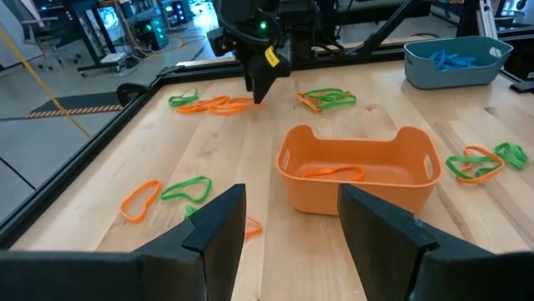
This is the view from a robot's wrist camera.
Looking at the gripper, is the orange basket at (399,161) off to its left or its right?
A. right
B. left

A

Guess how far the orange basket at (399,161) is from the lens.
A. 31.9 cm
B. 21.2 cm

A

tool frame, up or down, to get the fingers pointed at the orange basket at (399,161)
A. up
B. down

B

